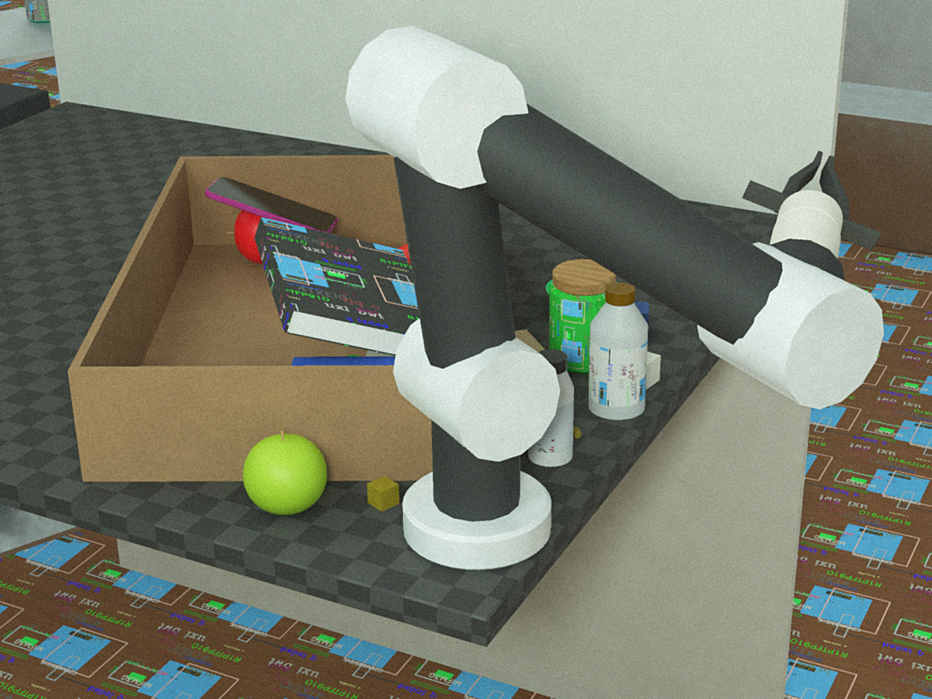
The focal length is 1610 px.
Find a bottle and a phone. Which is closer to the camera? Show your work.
Bottle: pixel (617, 356), depth ≈ 162.7 cm
Phone: pixel (269, 205), depth ≈ 197.1 cm
Depths: 162.7 < 197.1
Closer to the camera: bottle
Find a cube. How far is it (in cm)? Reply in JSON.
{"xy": [383, 493], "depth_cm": 149.9}
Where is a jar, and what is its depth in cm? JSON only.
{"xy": [576, 308], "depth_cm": 171.2}
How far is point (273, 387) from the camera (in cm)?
151.3
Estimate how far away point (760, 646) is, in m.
2.466
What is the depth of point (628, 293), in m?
1.614
